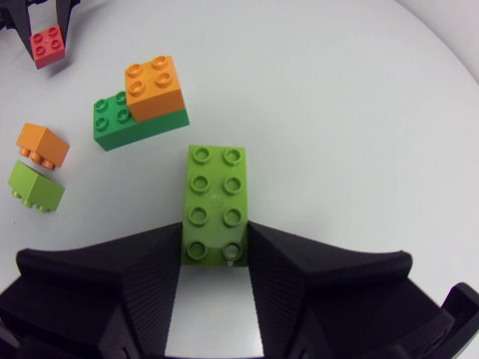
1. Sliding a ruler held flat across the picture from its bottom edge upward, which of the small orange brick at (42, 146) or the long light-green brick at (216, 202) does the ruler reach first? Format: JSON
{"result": "the long light-green brick"}
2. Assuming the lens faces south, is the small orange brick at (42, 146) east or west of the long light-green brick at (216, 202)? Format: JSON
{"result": "east"}
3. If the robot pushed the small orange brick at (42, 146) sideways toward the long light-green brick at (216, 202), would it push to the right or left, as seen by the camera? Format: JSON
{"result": "right"}
